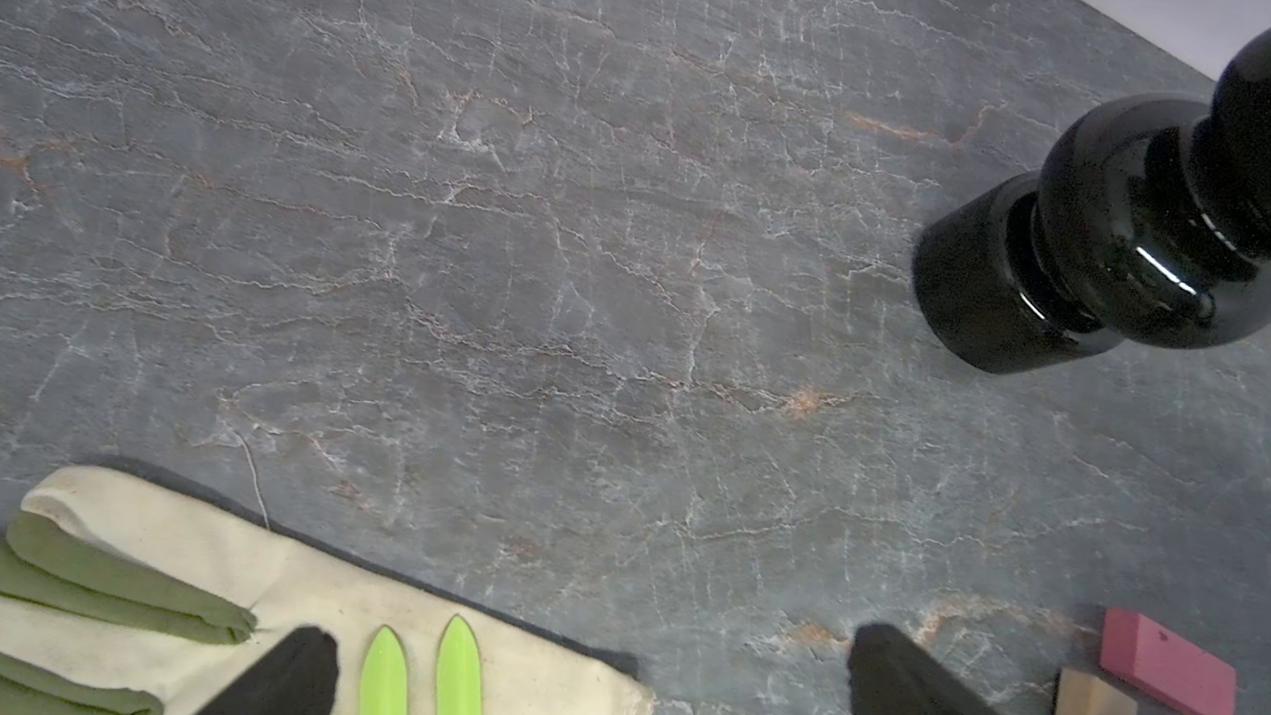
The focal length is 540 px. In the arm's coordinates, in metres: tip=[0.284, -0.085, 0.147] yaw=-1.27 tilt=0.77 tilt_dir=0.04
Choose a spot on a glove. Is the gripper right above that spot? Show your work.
Glove: pixel (135, 541)
Going straight down, the gripper lands at: (502, 572)
Gap right in the picture ≈ -0.129 m
Gap up in the picture ≈ 0.013 m
Picture right, in the arm's axes = (cos(yaw), sin(yaw)) = (cos(-1.27), sin(-1.27)) = (0.296, -0.955)
Picture up, in the arm's axes = (-sin(yaw), cos(yaw)) = (0.955, 0.296)
Move = gap right × picture right + gap up × picture up = -0.129 × (0.296, -0.955) + 0.013 × (0.955, 0.296) = (-0.026, 0.127) m
New position = tip + move = (0.284, -0.085) + (-0.026, 0.127) = (0.258, 0.042) m
Distance to move = √((-0.026)² + 0.127²) = 0.130 m
Lined up (within 0.02 m)? 0.130 ≥ 0.02, so no
